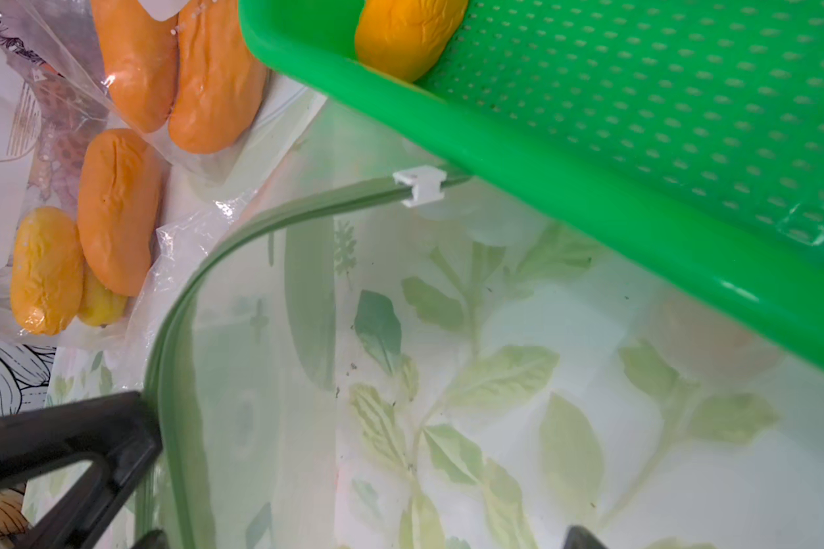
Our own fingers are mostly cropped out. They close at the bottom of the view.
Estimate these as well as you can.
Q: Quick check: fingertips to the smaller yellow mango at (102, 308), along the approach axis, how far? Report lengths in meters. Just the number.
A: 0.311
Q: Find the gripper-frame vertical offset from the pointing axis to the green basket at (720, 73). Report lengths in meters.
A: up: 0.083
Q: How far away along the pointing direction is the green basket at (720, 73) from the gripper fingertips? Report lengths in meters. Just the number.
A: 0.136
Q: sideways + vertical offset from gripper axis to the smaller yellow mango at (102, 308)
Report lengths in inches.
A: left: 10.1, down: 4.4
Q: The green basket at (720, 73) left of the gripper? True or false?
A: False.
